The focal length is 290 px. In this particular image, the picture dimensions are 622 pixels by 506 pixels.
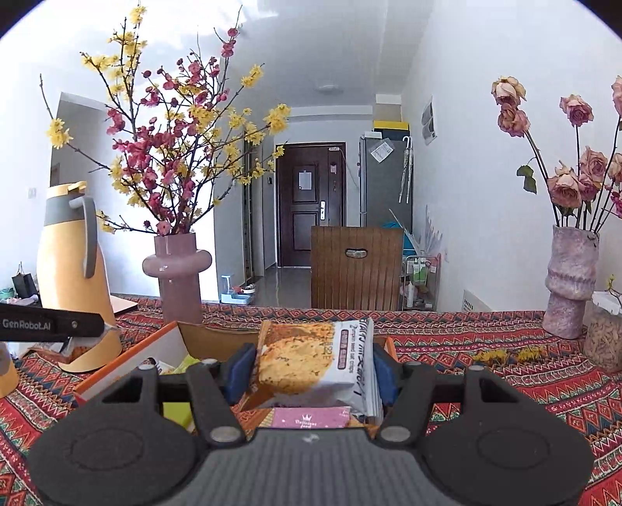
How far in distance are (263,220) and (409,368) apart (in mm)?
3996

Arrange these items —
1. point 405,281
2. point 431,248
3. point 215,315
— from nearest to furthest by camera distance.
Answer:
point 215,315 < point 405,281 < point 431,248

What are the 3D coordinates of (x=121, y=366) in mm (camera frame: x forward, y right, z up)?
(290, -235, -105)

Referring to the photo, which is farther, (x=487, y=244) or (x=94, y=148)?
(x=94, y=148)

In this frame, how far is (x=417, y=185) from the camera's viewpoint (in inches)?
103.49

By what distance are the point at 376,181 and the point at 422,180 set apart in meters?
0.610

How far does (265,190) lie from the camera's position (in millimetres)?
4025

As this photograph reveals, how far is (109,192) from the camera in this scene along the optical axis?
9.141 feet

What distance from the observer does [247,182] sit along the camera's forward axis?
0.693 m

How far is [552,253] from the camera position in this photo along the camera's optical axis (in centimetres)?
48.1

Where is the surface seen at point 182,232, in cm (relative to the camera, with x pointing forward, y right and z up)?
(53.3, -25.7, 9.6)

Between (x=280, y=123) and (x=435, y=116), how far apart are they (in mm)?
2002

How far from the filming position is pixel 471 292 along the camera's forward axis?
53.26 inches

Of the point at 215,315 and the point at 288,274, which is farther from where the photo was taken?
the point at 288,274

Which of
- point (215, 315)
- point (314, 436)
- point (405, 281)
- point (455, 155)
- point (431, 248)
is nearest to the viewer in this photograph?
point (314, 436)

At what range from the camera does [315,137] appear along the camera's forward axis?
4326mm

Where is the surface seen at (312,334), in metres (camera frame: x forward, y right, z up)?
(0.133, 0.000, -0.025)

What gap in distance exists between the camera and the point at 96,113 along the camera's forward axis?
2546 mm

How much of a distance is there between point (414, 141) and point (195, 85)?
2.648 meters

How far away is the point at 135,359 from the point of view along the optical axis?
31.9cm

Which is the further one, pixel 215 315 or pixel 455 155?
pixel 455 155

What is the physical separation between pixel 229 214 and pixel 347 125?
254.5 cm

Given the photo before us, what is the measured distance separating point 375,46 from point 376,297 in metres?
2.463
